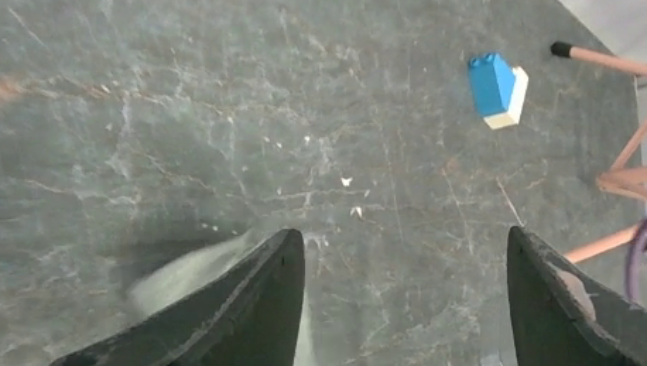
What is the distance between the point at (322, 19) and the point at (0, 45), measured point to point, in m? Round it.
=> approx 0.23 m
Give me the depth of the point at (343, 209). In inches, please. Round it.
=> About 18 in from the camera.
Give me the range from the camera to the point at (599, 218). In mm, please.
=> Depth: 753 mm.
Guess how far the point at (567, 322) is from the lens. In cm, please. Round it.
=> About 9 cm.
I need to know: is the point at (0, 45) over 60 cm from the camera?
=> Nope.
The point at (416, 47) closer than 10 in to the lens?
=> Nope.
